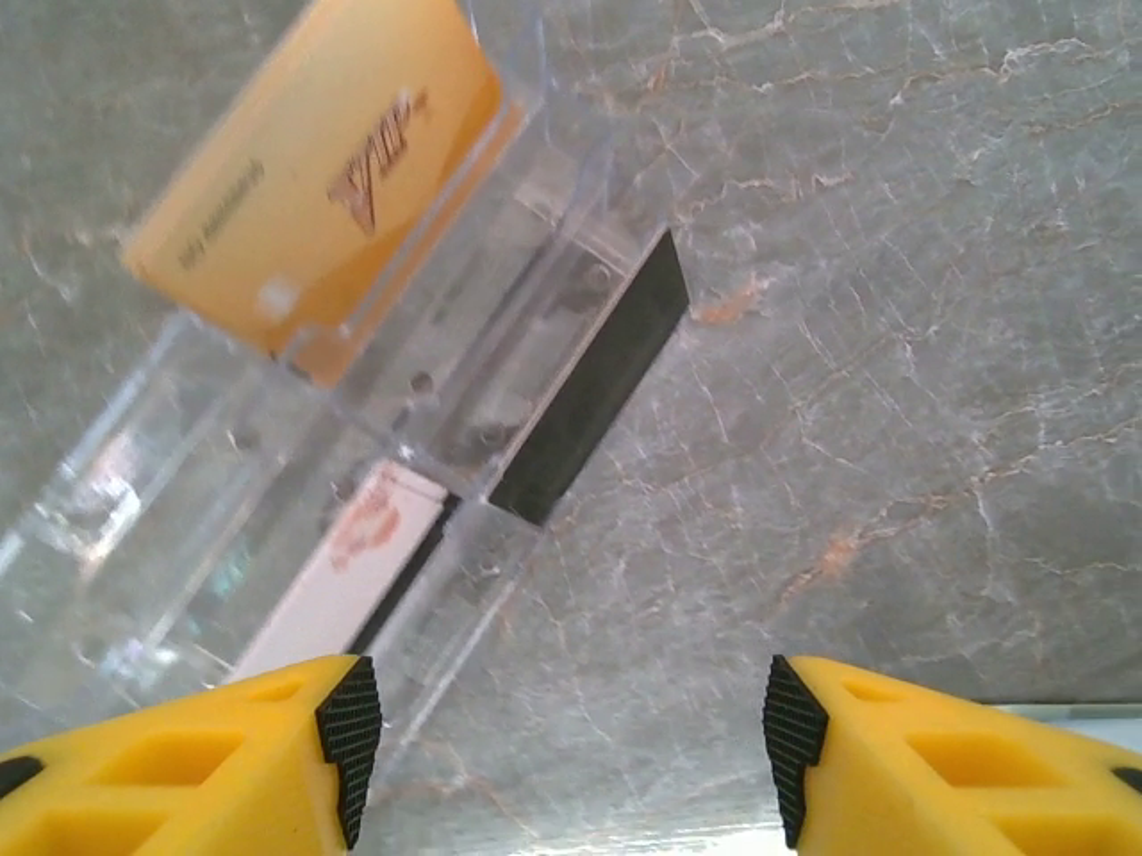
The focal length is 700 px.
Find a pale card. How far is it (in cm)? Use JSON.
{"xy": [347, 571], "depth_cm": 17.8}
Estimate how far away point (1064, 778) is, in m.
0.06
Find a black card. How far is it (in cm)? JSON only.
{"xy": [591, 384], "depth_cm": 20.9}
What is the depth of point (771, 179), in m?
0.26
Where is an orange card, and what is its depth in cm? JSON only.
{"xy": [313, 168], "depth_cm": 14.4}
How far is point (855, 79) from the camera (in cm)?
26.8
